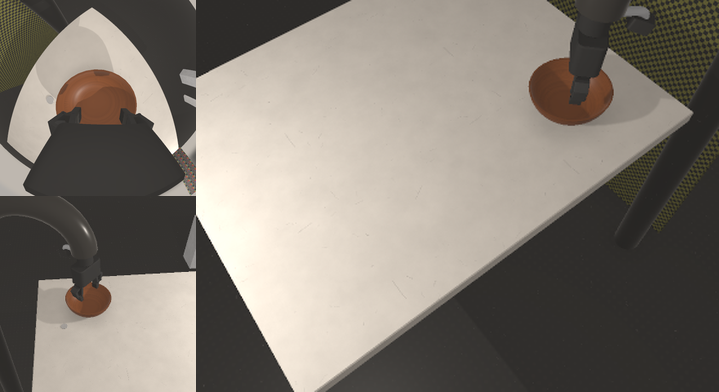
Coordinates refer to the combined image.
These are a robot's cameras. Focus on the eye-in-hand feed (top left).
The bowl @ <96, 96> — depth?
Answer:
19.4 cm
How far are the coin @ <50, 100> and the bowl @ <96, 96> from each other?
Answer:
11.4 cm
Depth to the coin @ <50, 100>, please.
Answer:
19.2 cm
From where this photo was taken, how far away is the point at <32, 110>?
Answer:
20.0 cm
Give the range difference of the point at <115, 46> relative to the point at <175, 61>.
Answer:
-89.8 cm
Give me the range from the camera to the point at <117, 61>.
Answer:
17.4 cm
